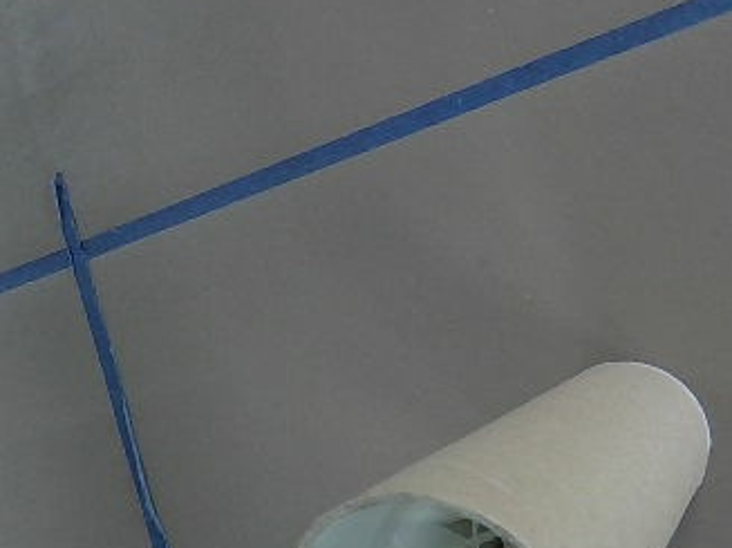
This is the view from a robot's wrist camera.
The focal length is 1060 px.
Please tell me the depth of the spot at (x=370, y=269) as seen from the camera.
It's about 0.46m away.
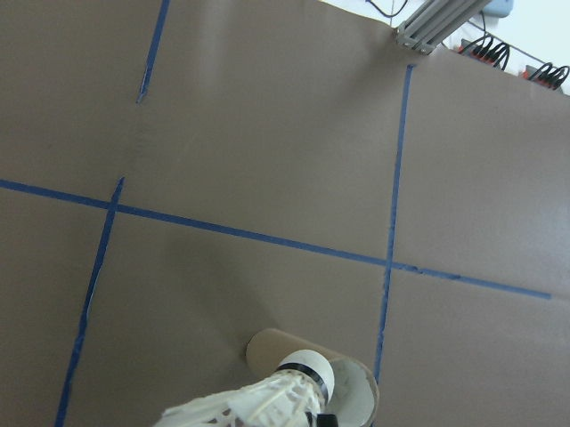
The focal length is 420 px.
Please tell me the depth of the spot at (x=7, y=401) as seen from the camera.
It's about 0.47m away.
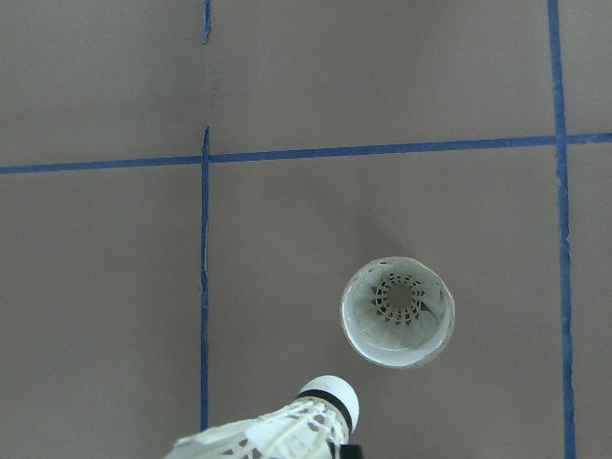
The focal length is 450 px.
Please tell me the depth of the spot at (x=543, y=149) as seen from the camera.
It's about 0.47m away.
